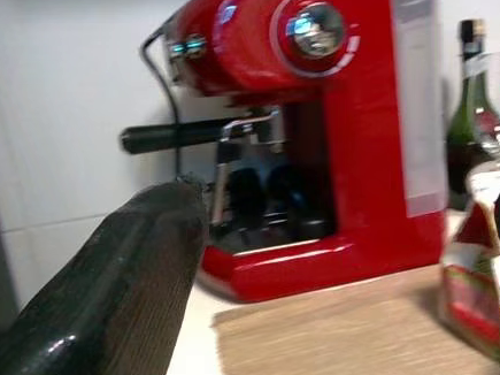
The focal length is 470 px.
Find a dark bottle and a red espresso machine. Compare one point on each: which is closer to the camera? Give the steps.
Dark bottle: at (467, 153), depth ≈ 56.9 cm
Red espresso machine: at (327, 60), depth ≈ 39.7 cm
Depths: 39.7 < 56.9
Closer to the camera: red espresso machine
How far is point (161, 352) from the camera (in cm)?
7.6
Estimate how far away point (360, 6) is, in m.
0.399
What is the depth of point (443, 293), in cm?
33.3
